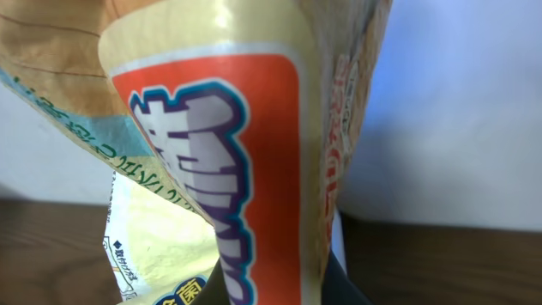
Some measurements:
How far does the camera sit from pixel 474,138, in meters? Looks like 0.185 m.
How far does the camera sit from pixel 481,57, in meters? Looks like 0.151 m.
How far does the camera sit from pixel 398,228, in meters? Looks like 0.265 m.
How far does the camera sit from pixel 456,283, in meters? Looks like 0.220 m.
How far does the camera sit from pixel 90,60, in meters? Looks like 0.109 m.
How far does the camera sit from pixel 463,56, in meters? Looks like 0.152 m.
